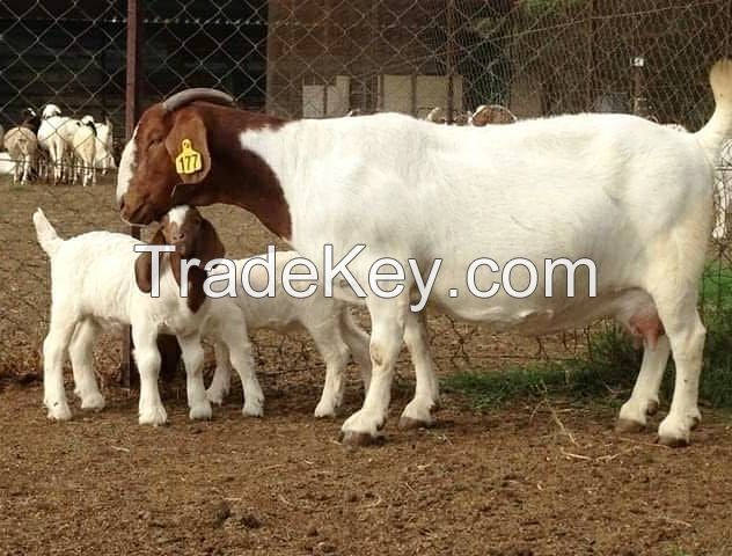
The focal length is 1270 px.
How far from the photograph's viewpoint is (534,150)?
5234 millimetres

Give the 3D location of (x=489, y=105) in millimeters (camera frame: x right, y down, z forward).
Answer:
(858, -1197, 8844)

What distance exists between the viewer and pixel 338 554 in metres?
3.83

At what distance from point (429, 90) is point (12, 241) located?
12.9 ft

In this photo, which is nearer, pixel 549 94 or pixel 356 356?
pixel 356 356

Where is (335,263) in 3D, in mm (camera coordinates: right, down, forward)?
(-123, -58, 5109)

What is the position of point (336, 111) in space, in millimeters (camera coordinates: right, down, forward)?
(-251, -1410, 10781)

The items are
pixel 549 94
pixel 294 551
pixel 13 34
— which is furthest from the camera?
pixel 13 34

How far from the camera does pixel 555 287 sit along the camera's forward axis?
513 centimetres

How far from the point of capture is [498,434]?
5406 millimetres

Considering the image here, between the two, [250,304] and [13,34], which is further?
[13,34]

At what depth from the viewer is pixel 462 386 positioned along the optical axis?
6336 millimetres

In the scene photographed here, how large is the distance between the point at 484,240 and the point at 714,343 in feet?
5.75

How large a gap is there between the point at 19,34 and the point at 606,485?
21699 millimetres

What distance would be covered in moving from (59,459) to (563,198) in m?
2.25

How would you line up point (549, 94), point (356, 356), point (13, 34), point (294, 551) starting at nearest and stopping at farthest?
point (294, 551) → point (356, 356) → point (549, 94) → point (13, 34)

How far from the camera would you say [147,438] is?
5344 millimetres

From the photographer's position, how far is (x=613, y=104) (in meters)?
8.38

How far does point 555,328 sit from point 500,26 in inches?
192

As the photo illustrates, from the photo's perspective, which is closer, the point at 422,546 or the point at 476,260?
the point at 422,546

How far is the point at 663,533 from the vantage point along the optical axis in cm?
401

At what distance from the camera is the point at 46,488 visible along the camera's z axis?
15.0 ft

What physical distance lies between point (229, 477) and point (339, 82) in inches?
273
